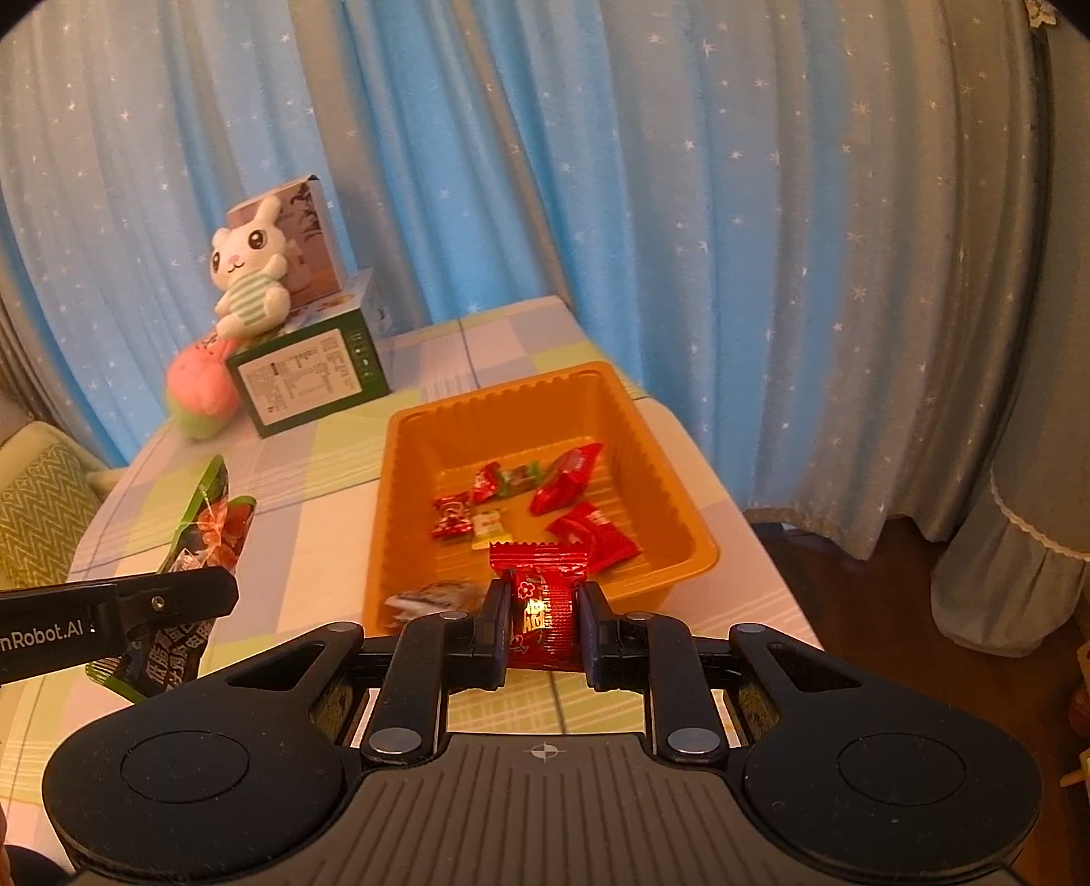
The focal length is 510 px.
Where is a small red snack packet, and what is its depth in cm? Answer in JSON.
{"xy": [565, 481], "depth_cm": 40.9}
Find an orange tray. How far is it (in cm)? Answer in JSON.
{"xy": [516, 422], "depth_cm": 49.4}
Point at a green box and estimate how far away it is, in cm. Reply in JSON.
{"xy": [315, 367], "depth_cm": 61.5}
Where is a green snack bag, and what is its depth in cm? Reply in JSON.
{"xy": [202, 542], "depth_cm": 16.3}
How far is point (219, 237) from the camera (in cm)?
58.1
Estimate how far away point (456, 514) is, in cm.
42.2
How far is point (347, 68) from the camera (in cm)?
58.9
